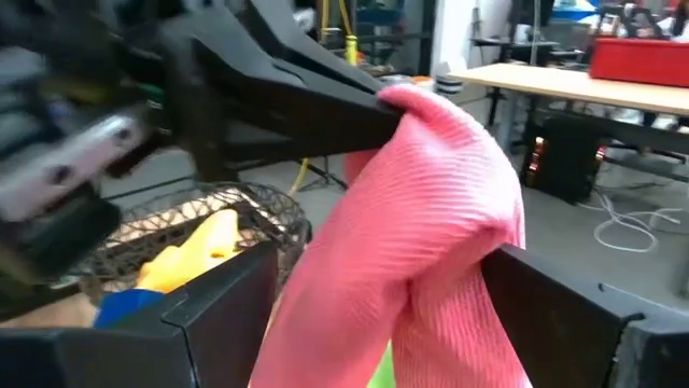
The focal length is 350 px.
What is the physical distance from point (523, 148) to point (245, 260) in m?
3.02

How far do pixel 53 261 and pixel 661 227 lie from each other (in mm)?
2930

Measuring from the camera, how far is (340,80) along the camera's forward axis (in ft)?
0.42

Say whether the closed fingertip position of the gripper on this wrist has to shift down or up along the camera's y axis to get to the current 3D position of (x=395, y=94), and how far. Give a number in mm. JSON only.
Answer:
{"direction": "up", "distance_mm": 53}

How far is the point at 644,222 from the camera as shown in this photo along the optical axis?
224.0 centimetres

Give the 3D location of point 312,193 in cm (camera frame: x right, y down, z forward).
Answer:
(-29.2, -1.8, 266.5)

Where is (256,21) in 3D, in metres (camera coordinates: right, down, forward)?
(-0.035, -0.065, 0.129)

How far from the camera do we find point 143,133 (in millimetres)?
112

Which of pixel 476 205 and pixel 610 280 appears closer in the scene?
pixel 476 205

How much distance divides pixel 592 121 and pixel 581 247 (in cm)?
87.3

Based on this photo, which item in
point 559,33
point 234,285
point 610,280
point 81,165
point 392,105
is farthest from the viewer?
point 559,33

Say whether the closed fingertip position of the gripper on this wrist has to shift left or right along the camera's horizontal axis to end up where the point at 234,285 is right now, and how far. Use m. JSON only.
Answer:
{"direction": "left", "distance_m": 0.036}

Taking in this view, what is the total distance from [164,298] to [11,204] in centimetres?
5.2

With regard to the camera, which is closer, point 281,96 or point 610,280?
point 281,96

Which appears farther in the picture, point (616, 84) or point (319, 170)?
point (319, 170)

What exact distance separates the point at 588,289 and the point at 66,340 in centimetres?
8.7

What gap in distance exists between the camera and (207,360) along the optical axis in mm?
65

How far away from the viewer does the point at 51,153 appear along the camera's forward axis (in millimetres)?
92

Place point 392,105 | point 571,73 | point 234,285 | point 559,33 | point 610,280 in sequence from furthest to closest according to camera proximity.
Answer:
1. point 559,33
2. point 571,73
3. point 610,280
4. point 392,105
5. point 234,285

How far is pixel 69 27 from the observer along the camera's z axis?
114 mm

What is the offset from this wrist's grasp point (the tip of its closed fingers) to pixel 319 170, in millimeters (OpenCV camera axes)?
(-282, -231, 2870)

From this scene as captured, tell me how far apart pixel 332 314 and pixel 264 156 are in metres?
0.07

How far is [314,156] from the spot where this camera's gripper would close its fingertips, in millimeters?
47

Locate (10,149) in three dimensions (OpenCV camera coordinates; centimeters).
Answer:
(-8.6, -1.2, 8.7)

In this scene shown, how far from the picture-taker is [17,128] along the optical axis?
0.292ft

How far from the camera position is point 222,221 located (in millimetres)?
520

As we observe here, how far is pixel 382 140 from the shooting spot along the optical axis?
0.406ft
